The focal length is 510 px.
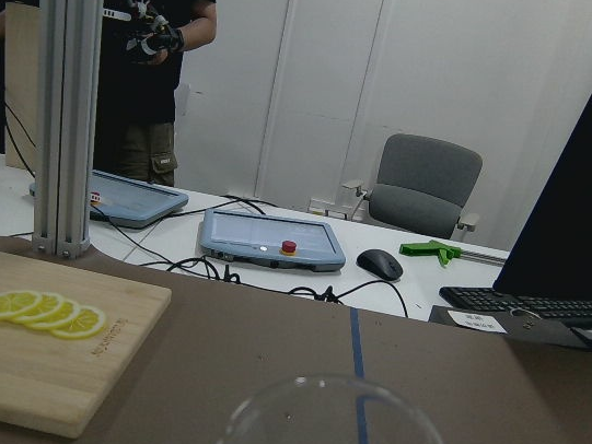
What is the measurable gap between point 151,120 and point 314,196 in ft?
3.89

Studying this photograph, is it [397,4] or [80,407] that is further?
[397,4]

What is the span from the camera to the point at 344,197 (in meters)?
2.63

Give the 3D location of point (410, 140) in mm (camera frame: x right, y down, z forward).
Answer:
(511, -363, 2279)

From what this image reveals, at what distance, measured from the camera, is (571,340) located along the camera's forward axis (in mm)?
791

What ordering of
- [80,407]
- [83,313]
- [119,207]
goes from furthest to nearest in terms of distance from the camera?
[119,207]
[83,313]
[80,407]

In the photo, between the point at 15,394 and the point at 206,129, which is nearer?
the point at 15,394

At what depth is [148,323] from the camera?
53.1cm

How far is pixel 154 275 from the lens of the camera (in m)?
0.66

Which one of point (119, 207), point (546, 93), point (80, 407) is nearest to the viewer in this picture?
point (80, 407)

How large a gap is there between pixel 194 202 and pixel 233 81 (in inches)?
52.86

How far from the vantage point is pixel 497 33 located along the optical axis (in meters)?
2.34

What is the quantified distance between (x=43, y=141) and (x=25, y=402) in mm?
333

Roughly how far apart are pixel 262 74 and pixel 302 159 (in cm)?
45.5

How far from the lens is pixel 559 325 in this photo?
33.25 inches

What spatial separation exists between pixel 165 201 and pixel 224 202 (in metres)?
0.19

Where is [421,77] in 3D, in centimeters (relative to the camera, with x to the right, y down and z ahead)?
(59.3, -68.4, 241.9)

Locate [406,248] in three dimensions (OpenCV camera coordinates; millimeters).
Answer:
(261, 64, 1205)

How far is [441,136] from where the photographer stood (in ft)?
8.26

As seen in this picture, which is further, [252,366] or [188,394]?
[252,366]

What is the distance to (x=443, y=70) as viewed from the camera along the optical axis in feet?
7.89

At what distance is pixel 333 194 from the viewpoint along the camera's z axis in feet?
8.62

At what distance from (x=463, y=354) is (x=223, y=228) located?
0.59 meters
